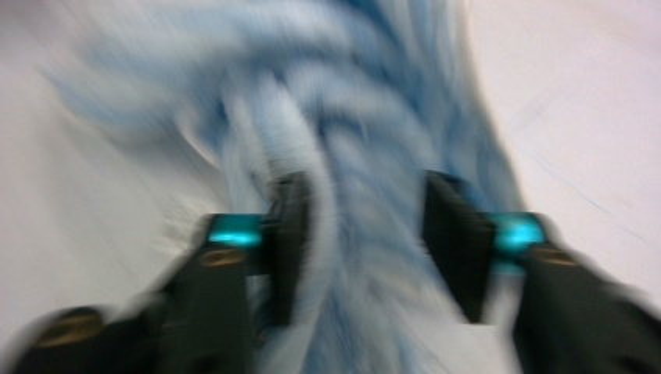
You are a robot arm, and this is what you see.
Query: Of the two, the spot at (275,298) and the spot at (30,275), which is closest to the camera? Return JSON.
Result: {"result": "spot at (275,298)"}
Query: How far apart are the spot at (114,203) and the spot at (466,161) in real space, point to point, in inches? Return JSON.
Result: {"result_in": 6.5}
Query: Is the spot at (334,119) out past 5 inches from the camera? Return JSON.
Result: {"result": true}
